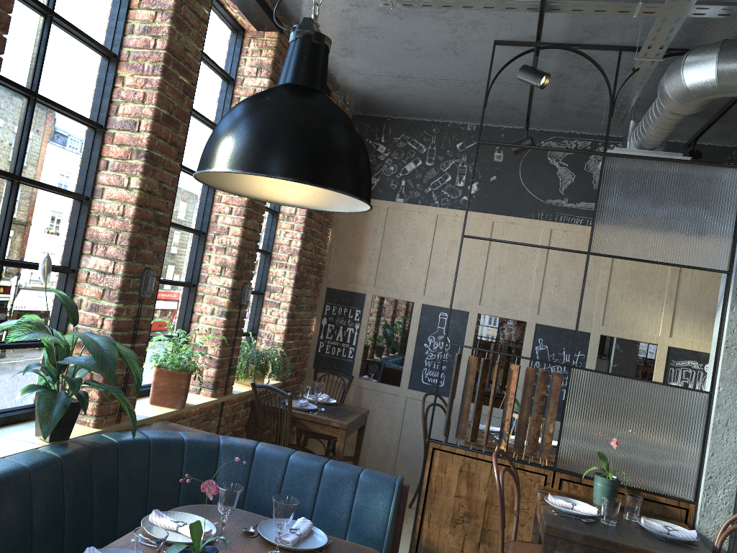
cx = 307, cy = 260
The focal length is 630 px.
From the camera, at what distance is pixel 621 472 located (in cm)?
355

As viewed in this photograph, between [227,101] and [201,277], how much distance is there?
3.82ft

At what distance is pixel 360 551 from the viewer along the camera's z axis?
2.40 metres

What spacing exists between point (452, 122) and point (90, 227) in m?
3.78

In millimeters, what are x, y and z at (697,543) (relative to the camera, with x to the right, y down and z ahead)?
(1860, 1353, 3024)

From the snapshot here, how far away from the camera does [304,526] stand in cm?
246

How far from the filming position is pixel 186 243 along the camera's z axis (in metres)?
3.98

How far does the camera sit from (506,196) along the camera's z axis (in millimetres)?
5564

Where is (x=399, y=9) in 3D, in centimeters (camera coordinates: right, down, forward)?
(54, -148, 375)

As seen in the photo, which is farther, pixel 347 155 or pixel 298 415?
pixel 298 415

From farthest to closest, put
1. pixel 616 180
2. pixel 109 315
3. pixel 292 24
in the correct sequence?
pixel 292 24 → pixel 616 180 → pixel 109 315

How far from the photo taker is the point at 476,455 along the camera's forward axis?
3.75 metres

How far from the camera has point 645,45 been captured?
11.1 ft

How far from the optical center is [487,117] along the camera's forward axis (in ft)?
18.0

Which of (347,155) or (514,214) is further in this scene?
(514,214)

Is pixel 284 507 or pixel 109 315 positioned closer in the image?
pixel 284 507

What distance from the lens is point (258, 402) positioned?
4386 mm

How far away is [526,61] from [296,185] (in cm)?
276

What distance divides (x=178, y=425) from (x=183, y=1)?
2.10 metres

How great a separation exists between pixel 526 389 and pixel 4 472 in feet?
9.15

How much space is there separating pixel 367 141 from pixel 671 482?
372cm

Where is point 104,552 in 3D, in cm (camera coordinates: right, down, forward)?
(-64, 92, 199)

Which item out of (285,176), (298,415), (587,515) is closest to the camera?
(285,176)
